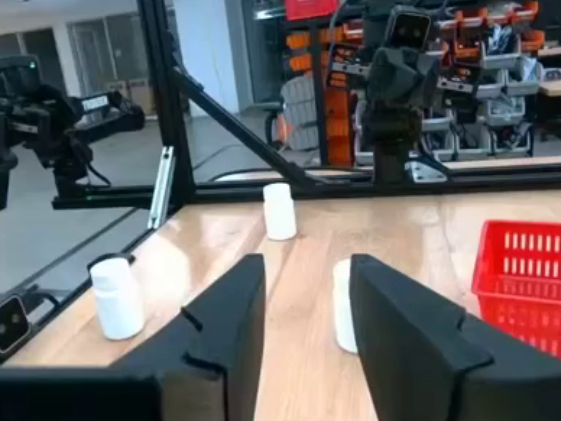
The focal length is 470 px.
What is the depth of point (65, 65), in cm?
483.9
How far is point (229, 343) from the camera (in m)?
0.06
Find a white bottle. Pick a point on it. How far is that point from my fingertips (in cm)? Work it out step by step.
Where the fingertips would meet: at (304, 270), depth ≈ 10.9 cm
White bottle: at (120, 311), depth ≈ 44.7 cm
Forward = object depth − fingertip depth = 44.7 − 10.9 = 33.8 cm
Right of the fingertips ≈ -14.4 cm
Down from the fingertips ≈ 9.7 cm
Total distance = √(forward² + right² + down²) = √(33.8² + (-14.4)² + 9.7²) = 38.0 cm
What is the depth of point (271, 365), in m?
0.39
